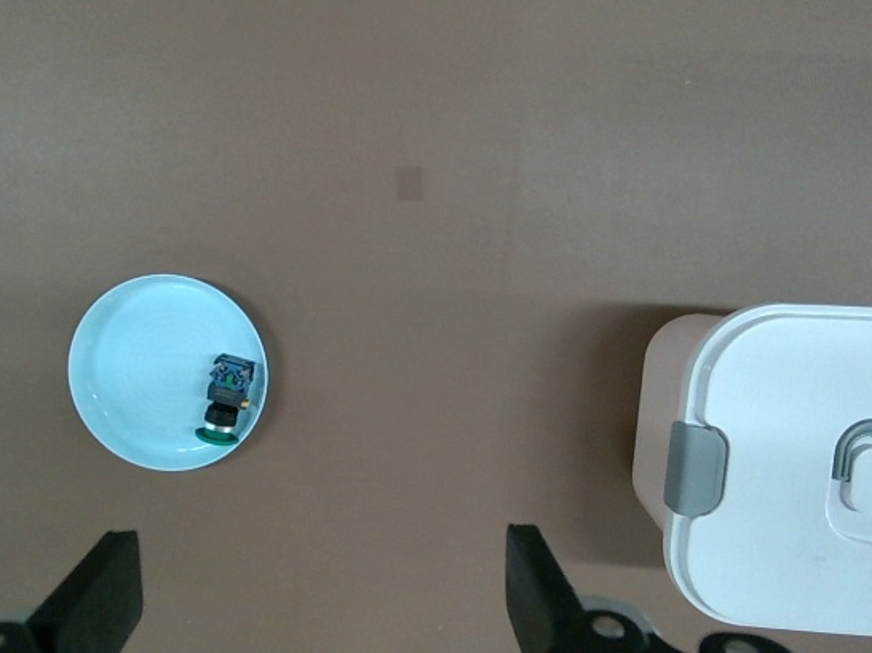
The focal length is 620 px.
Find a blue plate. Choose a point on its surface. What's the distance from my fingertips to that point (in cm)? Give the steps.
Where the fingertips would meet: at (327, 537), depth ≈ 16.4 cm
Blue plate: at (146, 345), depth ≈ 58.0 cm
Forward = object depth - fingertip depth = 58.0 - 16.4 = 41.6 cm
Right of the fingertips ≈ -19.6 cm
Down from the fingertips ≈ -2.3 cm
Distance = √(forward² + right² + down²) = √(41.6² + (-19.6)² + (-2.3)²) = 46.0 cm
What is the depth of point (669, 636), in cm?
60.1
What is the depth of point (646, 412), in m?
0.542
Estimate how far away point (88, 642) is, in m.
0.122
